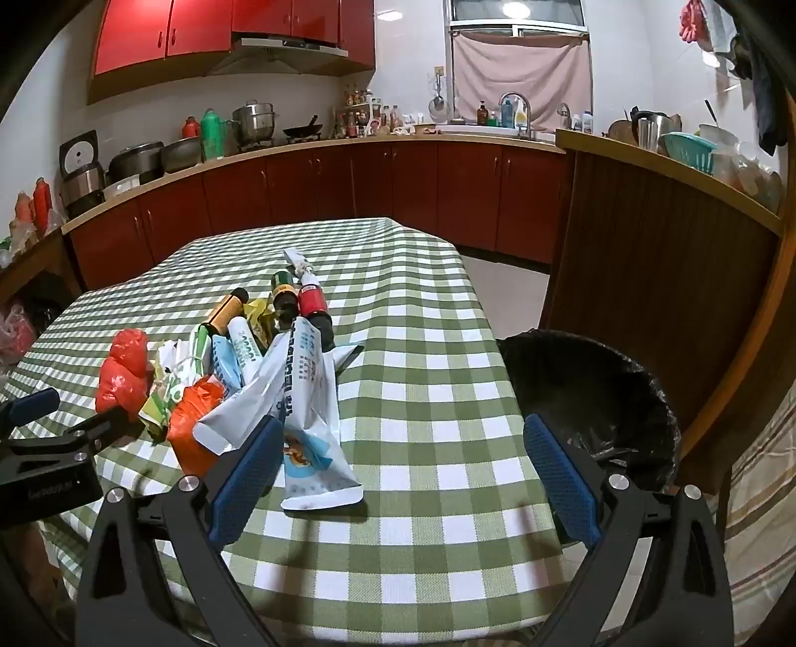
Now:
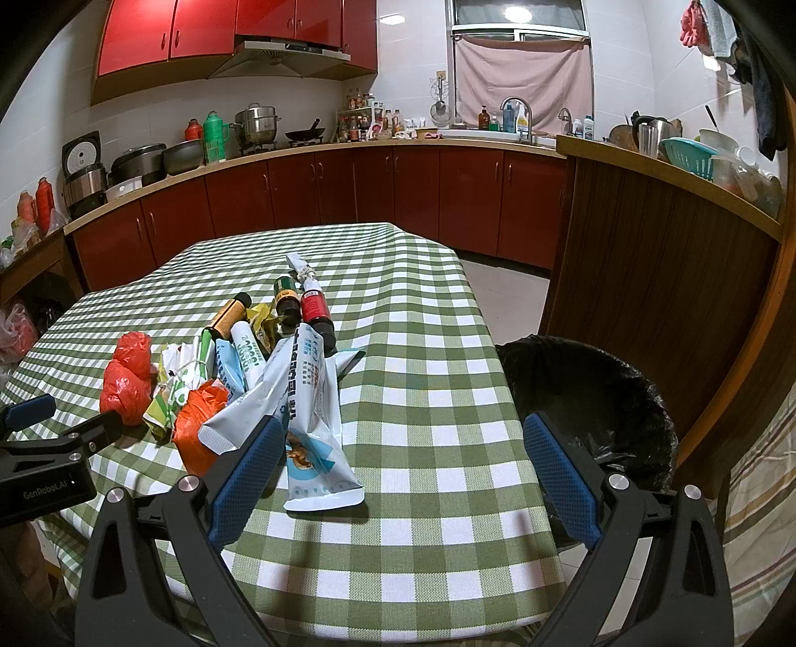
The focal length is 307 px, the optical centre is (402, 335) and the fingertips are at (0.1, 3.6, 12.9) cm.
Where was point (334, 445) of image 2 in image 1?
[332, 442]
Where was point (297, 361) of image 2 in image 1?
[294, 355]
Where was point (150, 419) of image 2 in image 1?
[145, 417]
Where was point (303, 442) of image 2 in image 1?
[300, 438]
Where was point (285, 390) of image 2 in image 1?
[282, 386]
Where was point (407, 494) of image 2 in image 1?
[407, 492]
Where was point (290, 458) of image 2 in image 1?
[287, 456]
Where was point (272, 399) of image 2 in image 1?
[268, 395]
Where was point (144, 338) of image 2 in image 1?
[140, 335]
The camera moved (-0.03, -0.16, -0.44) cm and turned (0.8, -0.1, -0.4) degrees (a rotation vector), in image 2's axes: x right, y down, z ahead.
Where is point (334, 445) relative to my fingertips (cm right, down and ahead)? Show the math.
In image 1: (332, 442)
Lens distortion: small
With the camera's turn undone = (332, 442) rotated by (-0.8, 0.1, 0.4) degrees = (331, 446)
Parallax in x = 331 − 334 = -3 px, too small to triangulate
Depth ≈ 13.7 cm
Right of the camera ≈ -3.2 cm
Down from the camera ≈ 5.2 cm
From the fingertips = (right, down, depth) − fingertips = (-3.2, 5.2, 13.7) − (0.1, 3.6, 12.9) = (-3.3, 1.6, 0.8) cm
Would closing now pinch that exact spot? maybe
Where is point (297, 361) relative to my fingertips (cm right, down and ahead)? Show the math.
In image 1: (294, 355)
Lens distortion: small
With the camera's turn undone = (294, 355) rotated by (-0.8, 0.1, 0.4) degrees = (294, 359)
Parallax in x = 294 − 297 = -3 px, too small to triangulate
Depth ≈ 16.1 cm
Right of the camera ≈ -5.7 cm
Down from the camera ≈ 1.4 cm
From the fingertips = (right, down, depth) − fingertips = (-5.7, 1.4, 16.1) − (0.1, 3.6, 12.9) = (-5.8, -2.2, 3.2) cm
Would closing now pinch that exact spot? no
